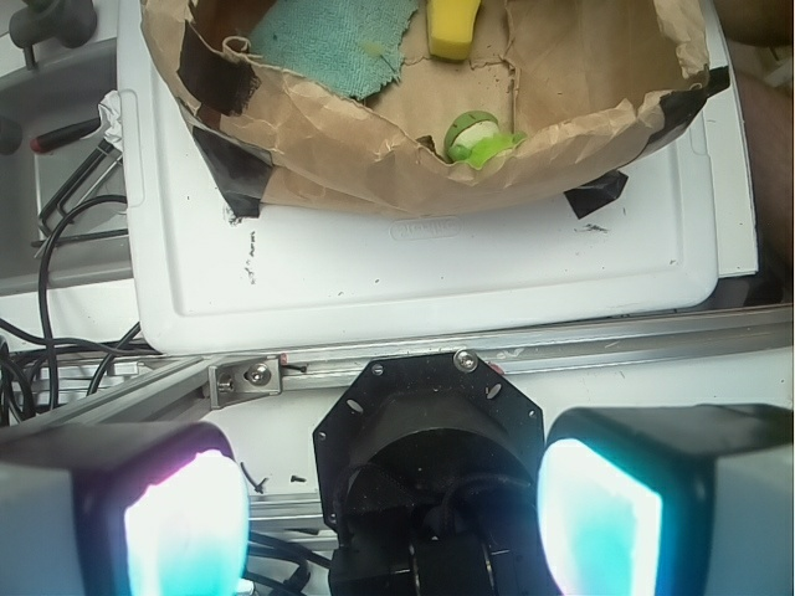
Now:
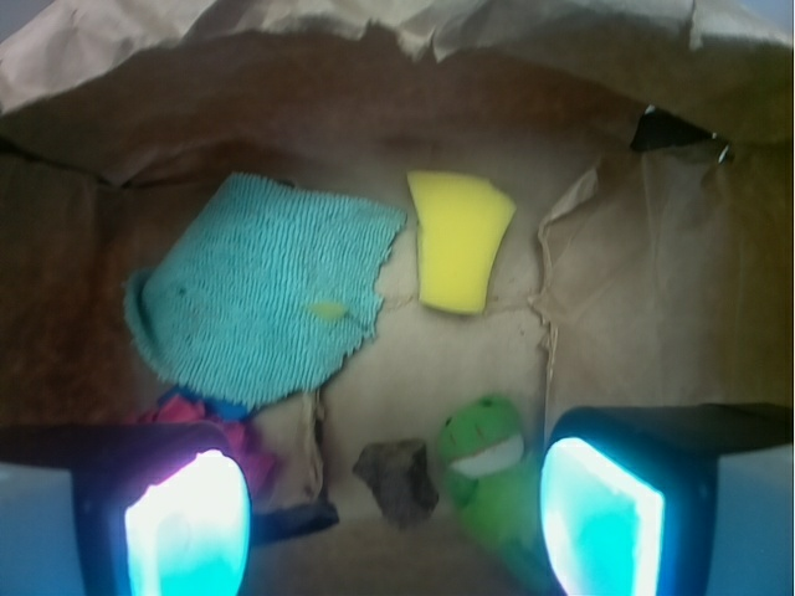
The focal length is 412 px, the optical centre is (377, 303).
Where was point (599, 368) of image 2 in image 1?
[545, 97]
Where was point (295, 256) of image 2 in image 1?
[352, 14]
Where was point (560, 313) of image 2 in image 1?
[521, 64]
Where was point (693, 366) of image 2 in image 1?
[605, 94]
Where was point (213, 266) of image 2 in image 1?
[297, 18]
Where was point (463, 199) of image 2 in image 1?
out of view
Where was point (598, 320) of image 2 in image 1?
[545, 68]
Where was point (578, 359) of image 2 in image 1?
[532, 92]
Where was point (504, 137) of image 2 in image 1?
out of view
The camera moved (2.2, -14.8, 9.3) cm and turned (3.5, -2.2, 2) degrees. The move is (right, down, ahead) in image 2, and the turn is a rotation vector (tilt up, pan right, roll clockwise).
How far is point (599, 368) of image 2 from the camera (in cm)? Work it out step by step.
In image 1: (545, 97)
Lens distortion: small
With the camera's turn undone = (545, 97) rotated by (-3.5, 2.2, -2) degrees = (552, 119)
Shift in y = 119 − 368 = -249 px
Pixels from centre = 119 − 303 = -184 px
Depth = (focal length × move down − pixels from centre × move ahead) / shift = (412 × (-14.8) − (-184) × 9.3) / (-249) = (-6097.6 − (-1711.2)) / (-249) = -4386.4 / (-249) = 17.6 cm
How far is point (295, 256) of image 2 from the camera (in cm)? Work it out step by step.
In image 1: (352, 14)
Lens distortion: too large to triangulate
Estimated depth ≈ 16.9 cm
